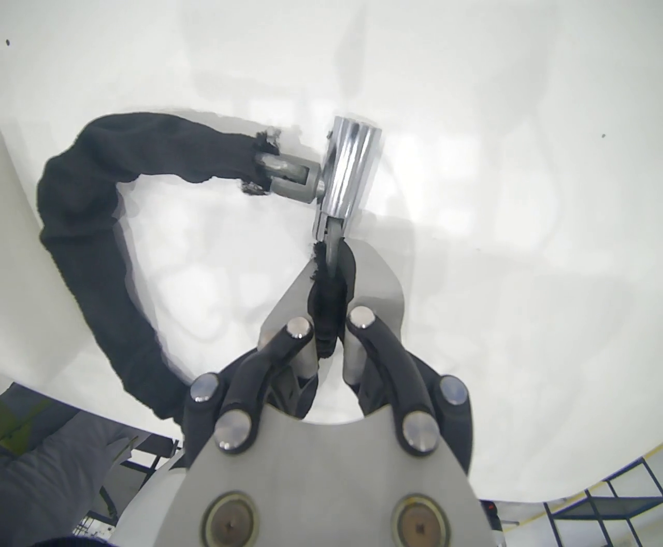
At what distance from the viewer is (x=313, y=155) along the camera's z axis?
10.1 centimetres

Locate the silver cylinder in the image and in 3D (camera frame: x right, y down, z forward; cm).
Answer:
(349,172), at (0.7, -3.3, 9.0)

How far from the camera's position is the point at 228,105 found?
0.312 ft

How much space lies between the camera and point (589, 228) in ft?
0.331

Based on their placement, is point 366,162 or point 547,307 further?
point 547,307

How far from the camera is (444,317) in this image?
5.27 inches

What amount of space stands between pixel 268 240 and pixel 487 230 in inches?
3.96

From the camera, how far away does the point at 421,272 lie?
0.122 metres

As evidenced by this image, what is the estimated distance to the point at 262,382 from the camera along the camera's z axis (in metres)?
0.069

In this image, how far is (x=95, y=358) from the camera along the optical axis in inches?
7.93

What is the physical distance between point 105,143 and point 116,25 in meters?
0.049

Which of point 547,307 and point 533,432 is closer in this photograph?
point 547,307

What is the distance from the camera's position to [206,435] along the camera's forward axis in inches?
2.39

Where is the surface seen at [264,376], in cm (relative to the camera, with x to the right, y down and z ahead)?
(-1.9, 3.3, 7.1)

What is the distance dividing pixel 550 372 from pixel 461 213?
12.5 centimetres

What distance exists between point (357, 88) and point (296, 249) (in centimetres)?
7.1

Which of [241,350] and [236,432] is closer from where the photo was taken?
[236,432]

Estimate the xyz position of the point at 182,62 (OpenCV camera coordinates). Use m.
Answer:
(-0.056, -0.077, 0.089)
